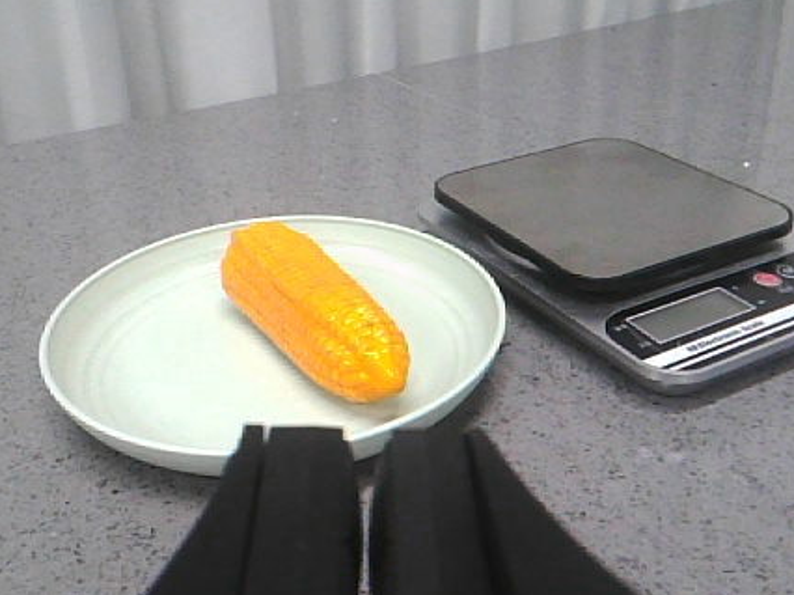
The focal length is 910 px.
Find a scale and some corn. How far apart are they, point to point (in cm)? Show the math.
Scale: at (677, 271), depth ≈ 41.1 cm
Corn: at (280, 276), depth ≈ 39.2 cm
Difference across the image ≈ 17.6 cm
Depth difference = 41.1 − 39.2 = 1.9 cm
Distance = √(difference across the image² + depth difference²) = √(17.6² + 1.9²) = 17.7 cm
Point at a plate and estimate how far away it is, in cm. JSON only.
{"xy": [151, 359], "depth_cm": 40.9}
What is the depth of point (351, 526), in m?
0.09
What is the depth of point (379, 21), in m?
0.82
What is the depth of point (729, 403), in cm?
37.0
